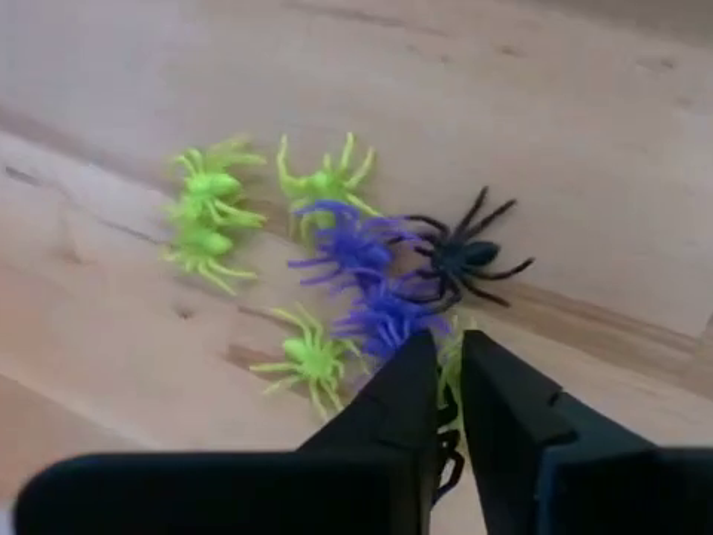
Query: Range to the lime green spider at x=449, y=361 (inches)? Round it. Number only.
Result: 5
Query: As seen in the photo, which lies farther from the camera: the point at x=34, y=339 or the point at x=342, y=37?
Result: point at x=34, y=339
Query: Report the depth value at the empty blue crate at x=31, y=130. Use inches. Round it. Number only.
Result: not in view
